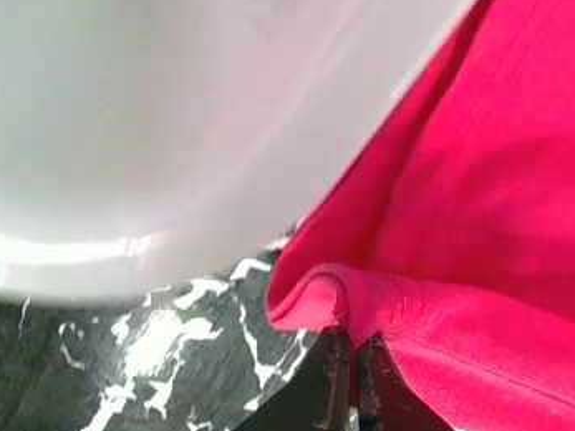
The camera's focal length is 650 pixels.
Q: How far from the camera would you say the spot at column 216, row 385 is? Reply in plain English.
A: Its depth is about 10.1 inches.
Q: Order the spot at column 153, row 100 and the spot at column 86, row 4 by distance to the camera: which is closest? Reply in plain English.
A: The spot at column 153, row 100 sits closer.
Q: what depth is the spot at column 68, row 138 at
Reply in plain English.
A: Looks like 3.5 inches.
